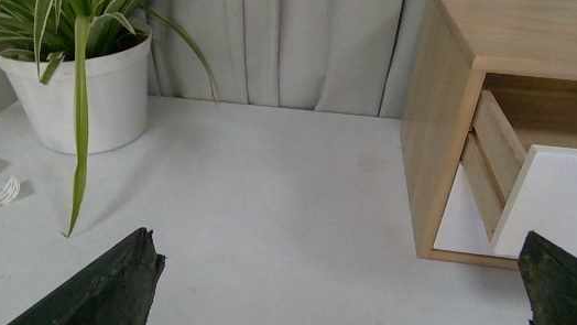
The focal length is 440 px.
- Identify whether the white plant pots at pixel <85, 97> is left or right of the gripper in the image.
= left
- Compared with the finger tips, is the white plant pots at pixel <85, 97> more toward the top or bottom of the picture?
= top
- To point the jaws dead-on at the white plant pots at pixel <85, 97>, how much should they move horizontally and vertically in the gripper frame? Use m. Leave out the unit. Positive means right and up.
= (-0.203, -0.083)
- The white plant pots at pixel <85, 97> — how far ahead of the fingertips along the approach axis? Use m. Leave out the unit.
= 0.305
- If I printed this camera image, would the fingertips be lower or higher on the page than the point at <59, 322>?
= higher
